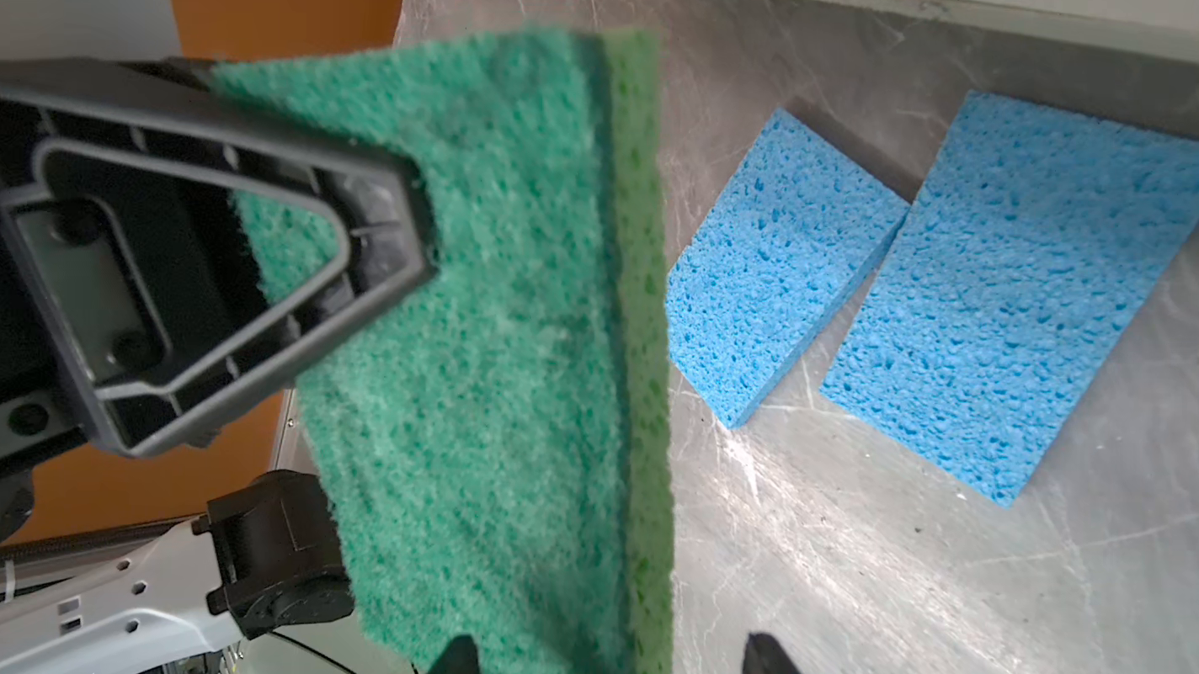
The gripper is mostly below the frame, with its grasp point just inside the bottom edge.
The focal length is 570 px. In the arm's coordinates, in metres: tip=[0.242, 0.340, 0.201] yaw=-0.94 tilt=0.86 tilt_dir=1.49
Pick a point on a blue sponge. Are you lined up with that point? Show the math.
Blue sponge: pixel (1059, 203)
Going straight down, the gripper lands at: (627, 649)
Error right in the image ≈ 0.056 m
Error up in the image ≈ 0.097 m
Image right, in the arm's axes = (cos(yaw), sin(yaw)) = (cos(-0.94), sin(-0.94)) = (0.590, -0.808)
Image up, in the arm's axes = (-sin(yaw), cos(yaw)) = (0.808, 0.590)
Move = error right × image right + error up × image up = 0.056 × (0.590, -0.808) + 0.097 × (0.808, 0.590) = (0.111, 0.012) m
Goal = tip + move = (0.242, 0.340) + (0.111, 0.012) = (0.353, 0.352) m
Distance to move = √(0.111² + 0.012²) = 0.112 m
Lined up (within 0.02 m)? 0.112 ≥ 0.02, so no
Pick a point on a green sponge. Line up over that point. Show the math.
Green sponge: pixel (487, 416)
Going straight down, the gripper lands at: (627, 649)
Error right in the image ≈ -0.014 m
Error up in the image ≈ 0.038 m
Image right, in the arm's axes = (cos(yaw), sin(yaw)) = (cos(-0.94), sin(-0.94)) = (0.590, -0.808)
Image up, in the arm's axes = (-sin(yaw), cos(yaw)) = (0.808, 0.590)
Move = error right × image right + error up × image up = -0.014 × (0.590, -0.808) + 0.038 × (0.808, 0.590) = (0.022, 0.034) m
Goal = tip + move = (0.242, 0.340) + (0.022, 0.034) = (0.264, 0.374) m
Distance to move = √(0.022² + 0.034²) = 0.040 m
Already lined up (within 0.02 m)? 0.040 ≥ 0.02, so no
